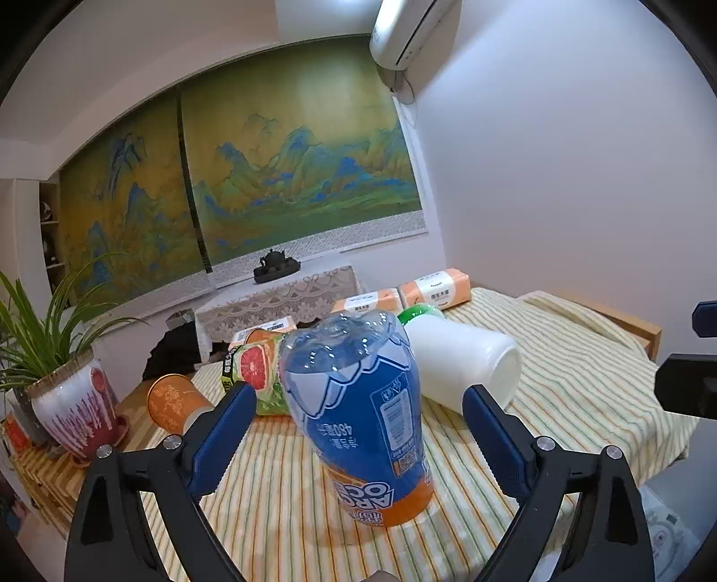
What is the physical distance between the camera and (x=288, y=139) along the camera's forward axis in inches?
59.95

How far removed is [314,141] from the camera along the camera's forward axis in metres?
1.555

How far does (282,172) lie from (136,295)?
1.421 meters

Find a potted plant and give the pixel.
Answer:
[72, 412]

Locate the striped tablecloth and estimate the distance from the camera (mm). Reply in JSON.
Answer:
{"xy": [277, 501], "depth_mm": 163}

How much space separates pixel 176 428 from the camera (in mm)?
206

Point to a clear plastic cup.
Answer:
[358, 416]

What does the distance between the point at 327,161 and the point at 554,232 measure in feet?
4.557

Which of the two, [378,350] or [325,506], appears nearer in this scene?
[378,350]

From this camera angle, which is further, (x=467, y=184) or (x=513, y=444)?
(x=467, y=184)

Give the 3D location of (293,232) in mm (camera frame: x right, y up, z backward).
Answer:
(-430, 468, -1696)

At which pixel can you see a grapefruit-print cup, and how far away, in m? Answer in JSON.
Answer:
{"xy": [255, 366], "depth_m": 0.241}

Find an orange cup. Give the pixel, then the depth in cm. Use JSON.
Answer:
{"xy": [175, 403], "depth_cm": 22.2}

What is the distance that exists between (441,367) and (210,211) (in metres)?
1.841

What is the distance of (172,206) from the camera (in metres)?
1.480

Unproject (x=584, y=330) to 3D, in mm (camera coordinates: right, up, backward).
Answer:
(288, -33, -268)

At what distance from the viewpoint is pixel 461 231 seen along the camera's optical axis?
1.559 m

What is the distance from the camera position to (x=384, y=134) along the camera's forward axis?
1.607 metres

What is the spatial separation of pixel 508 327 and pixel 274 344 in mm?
290

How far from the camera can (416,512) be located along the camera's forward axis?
133 mm

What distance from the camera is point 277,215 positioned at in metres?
1.648

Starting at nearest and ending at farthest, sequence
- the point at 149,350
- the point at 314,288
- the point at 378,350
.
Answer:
1. the point at 378,350
2. the point at 314,288
3. the point at 149,350
